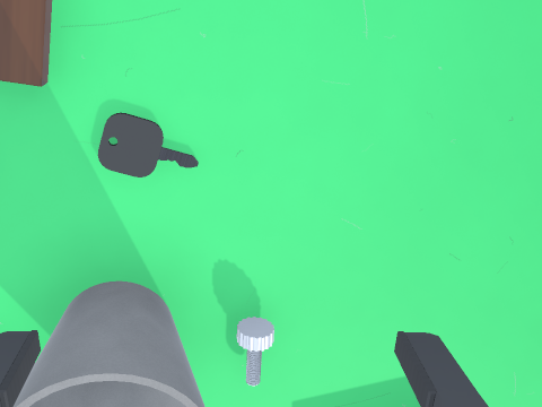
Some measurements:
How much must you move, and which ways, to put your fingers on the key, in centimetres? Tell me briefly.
Roughly 4 centimetres to the left, 0 centimetres up and 13 centimetres forward.

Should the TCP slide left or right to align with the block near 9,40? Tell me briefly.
Left, that's it.

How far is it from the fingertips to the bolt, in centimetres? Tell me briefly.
Looks like 15 centimetres.

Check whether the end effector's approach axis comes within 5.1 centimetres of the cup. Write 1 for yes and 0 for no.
0

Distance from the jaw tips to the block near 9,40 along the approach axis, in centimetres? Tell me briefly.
Close to 11 centimetres.

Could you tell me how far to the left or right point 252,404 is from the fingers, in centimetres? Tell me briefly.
Close to 2 centimetres to the right.

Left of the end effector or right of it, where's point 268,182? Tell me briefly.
Right, as far as I can tell.

